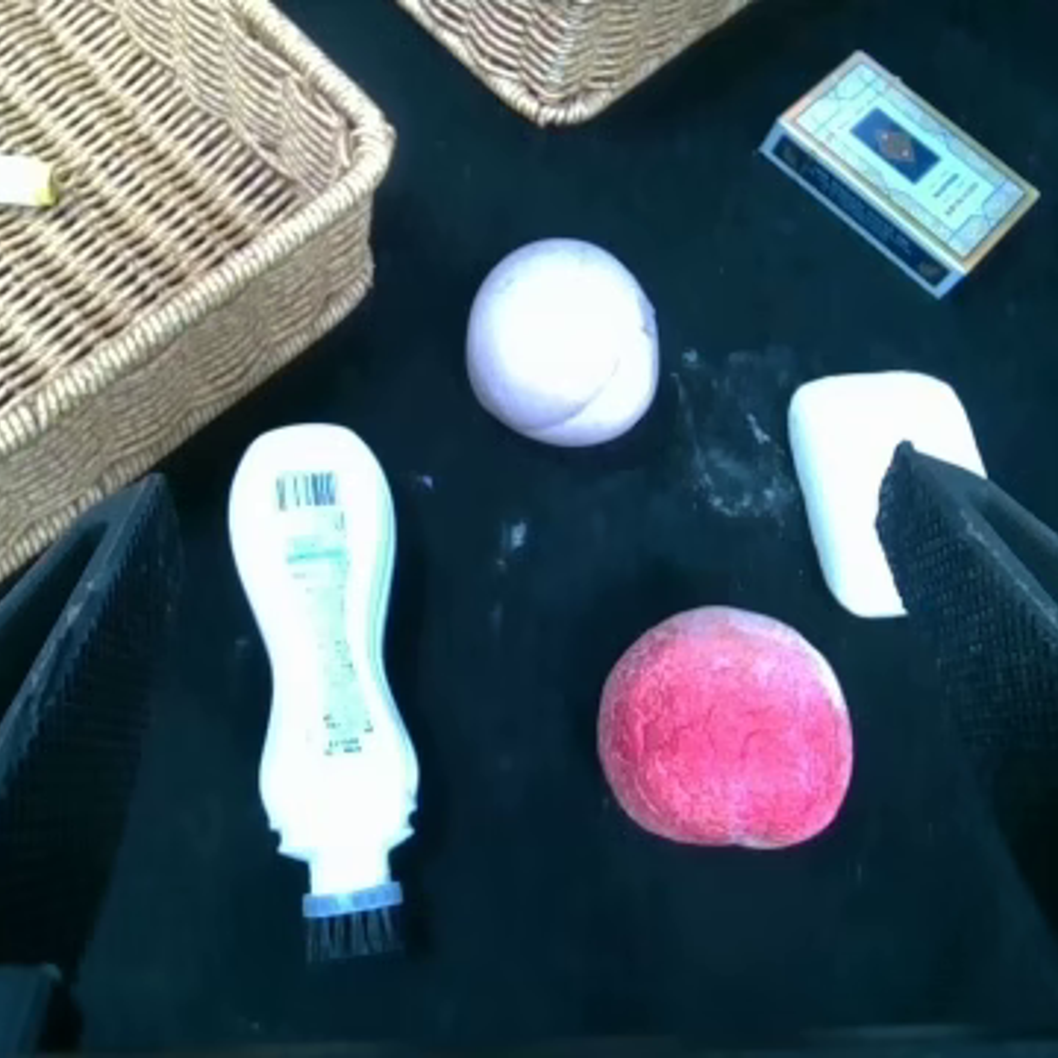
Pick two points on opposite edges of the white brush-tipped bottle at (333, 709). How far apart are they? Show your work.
Actual span ≈ 14.5 cm
Endpoints: (300, 428), (363, 954)
Apparent span = sqrt((363 - 300)^2 + (954 - 428)^2) = 530 px
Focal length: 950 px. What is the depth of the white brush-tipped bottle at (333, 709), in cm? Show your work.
Depth = focal length * actual span / apparent span = 950 * 14.5 / 530 = 26.0 cm
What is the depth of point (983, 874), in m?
0.30
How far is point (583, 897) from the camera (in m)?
0.28
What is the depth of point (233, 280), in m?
0.26
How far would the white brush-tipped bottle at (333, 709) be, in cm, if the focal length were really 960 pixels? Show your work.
Depth = focal length * actual span / apparent span = 960 * 14.5 / 530 = 26.3 cm
